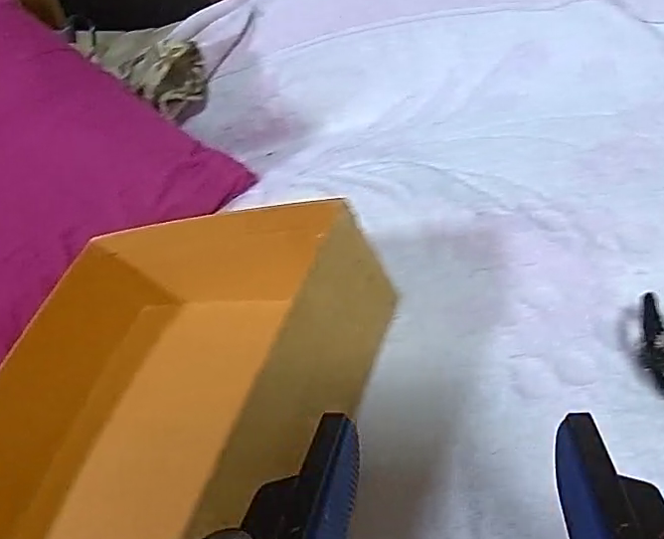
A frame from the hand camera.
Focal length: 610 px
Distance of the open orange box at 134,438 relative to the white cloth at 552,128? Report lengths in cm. 30.4 cm
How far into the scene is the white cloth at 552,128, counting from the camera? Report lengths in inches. 14.1 in
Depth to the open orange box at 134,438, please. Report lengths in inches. 11.9 in
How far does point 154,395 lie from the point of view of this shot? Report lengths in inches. 12.6 in
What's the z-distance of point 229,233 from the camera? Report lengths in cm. 30.6 cm
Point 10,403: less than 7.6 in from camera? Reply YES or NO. NO
